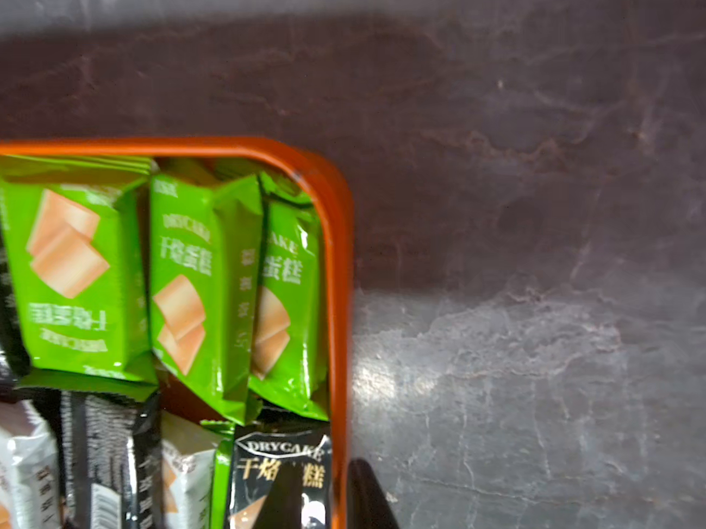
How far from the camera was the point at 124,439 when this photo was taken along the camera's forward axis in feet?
0.406

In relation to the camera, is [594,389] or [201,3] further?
[594,389]

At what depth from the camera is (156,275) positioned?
124 millimetres

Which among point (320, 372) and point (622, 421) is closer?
point (320, 372)

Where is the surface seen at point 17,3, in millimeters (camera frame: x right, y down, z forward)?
(-123, -89, 125)

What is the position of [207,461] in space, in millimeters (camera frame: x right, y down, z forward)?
(-57, 72, 137)

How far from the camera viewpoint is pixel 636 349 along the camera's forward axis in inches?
5.65

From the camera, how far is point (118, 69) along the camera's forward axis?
0.129m

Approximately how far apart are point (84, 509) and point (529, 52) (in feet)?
0.735

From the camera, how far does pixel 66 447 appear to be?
13.4cm

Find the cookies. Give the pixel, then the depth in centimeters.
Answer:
(75, 262), 11.3 centimeters

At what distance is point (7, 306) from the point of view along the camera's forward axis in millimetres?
123

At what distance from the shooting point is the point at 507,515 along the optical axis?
163mm

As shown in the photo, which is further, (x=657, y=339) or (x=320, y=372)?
(x=657, y=339)

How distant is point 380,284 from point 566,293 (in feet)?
0.218

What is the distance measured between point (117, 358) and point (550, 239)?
6.14 inches

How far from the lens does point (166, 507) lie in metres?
0.139
